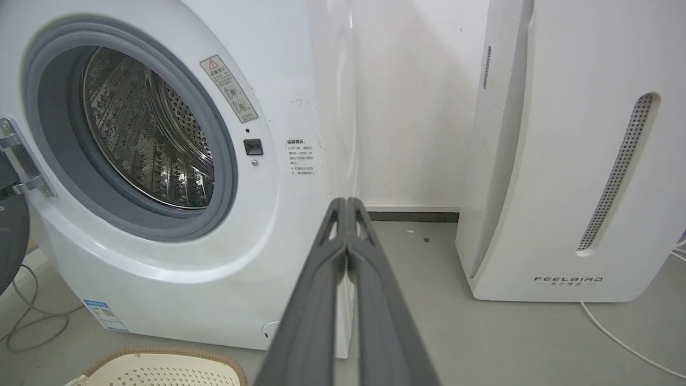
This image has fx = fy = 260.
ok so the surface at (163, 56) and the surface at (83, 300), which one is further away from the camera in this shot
the surface at (83, 300)
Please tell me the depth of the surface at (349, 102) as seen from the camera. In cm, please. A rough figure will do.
58 cm
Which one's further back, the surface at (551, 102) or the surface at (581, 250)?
the surface at (581, 250)
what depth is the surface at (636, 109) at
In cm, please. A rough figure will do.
38 cm
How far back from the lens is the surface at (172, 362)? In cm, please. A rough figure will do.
46 cm
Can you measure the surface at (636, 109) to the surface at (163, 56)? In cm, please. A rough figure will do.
67 cm
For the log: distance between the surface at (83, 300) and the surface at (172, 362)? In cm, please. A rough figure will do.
31 cm
